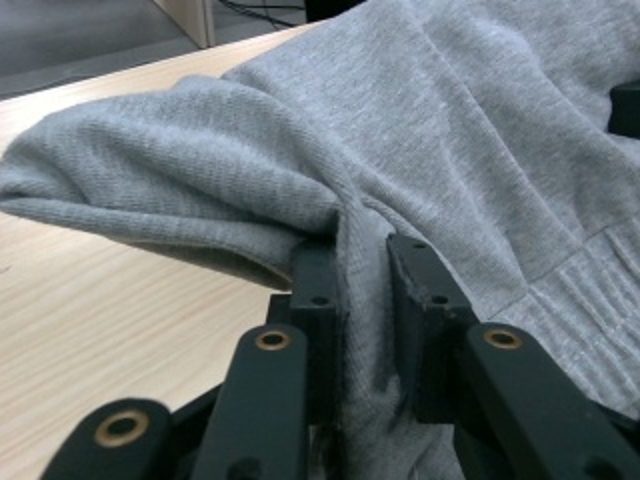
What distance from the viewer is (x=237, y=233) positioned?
0.10m

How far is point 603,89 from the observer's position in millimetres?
141

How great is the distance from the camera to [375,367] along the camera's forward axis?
0.09 metres

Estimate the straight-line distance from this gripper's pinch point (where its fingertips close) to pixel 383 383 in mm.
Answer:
33

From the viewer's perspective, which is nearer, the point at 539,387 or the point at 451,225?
the point at 539,387

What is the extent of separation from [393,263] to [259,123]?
0.143ft

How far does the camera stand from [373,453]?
3.40 inches

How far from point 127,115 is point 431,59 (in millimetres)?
94

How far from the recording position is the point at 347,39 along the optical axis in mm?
143

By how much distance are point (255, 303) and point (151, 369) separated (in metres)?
0.08

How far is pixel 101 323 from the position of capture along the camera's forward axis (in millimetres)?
281

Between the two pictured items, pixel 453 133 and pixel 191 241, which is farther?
pixel 453 133

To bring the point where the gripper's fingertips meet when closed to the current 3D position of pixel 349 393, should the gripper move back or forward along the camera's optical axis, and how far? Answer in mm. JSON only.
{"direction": "back", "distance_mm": 27}

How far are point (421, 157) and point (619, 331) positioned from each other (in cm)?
8.3

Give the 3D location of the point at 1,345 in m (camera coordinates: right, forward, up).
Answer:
(-0.195, 0.266, -0.064)

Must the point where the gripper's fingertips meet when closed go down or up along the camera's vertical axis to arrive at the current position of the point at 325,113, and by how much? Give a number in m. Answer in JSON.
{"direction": "up", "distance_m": 0.044}

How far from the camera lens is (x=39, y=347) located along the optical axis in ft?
0.88

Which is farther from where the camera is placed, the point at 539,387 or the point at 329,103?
the point at 329,103

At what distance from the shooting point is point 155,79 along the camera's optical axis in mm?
457

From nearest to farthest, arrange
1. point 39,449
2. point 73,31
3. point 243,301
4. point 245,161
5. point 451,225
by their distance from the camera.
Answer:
point 245,161, point 451,225, point 39,449, point 243,301, point 73,31

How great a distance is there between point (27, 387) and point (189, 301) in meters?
0.10

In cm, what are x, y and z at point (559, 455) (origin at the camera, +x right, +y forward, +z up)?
(2.6, 4.7, -2.4)

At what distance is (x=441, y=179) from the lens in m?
0.12

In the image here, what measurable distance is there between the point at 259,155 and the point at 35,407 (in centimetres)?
23.7

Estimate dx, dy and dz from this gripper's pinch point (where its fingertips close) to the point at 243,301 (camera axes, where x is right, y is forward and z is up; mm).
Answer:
(-64, 186, -34)

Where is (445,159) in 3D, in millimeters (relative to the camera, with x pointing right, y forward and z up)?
(37, 127, 24)

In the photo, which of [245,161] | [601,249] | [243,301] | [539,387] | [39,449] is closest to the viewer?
[539,387]
